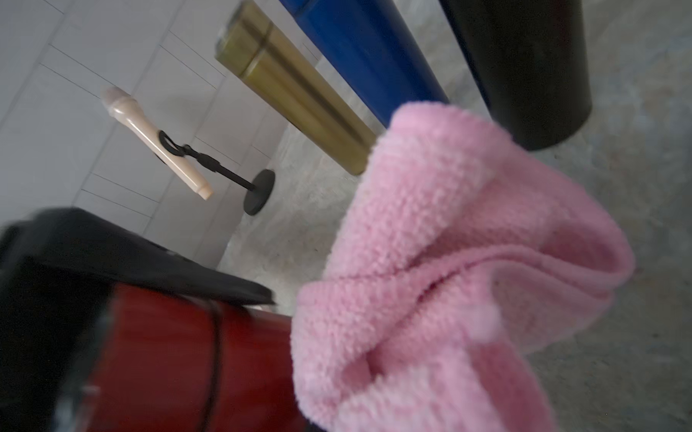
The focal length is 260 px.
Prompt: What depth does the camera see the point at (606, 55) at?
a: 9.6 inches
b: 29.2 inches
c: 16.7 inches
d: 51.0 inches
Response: a

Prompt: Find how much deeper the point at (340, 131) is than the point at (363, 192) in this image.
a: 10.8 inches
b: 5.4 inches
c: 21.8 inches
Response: a

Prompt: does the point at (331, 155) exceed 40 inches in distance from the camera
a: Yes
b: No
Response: b

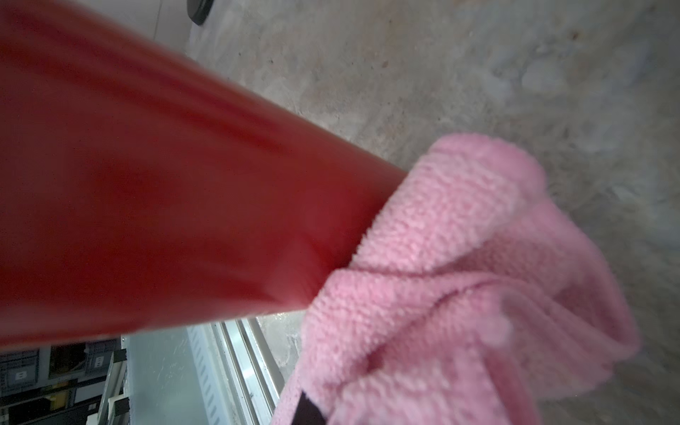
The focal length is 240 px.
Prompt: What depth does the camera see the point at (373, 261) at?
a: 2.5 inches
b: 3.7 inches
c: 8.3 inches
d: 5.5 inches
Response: a

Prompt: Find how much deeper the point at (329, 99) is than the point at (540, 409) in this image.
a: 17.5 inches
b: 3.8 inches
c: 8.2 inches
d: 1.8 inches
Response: b

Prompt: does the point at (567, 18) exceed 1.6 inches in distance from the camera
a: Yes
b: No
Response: a

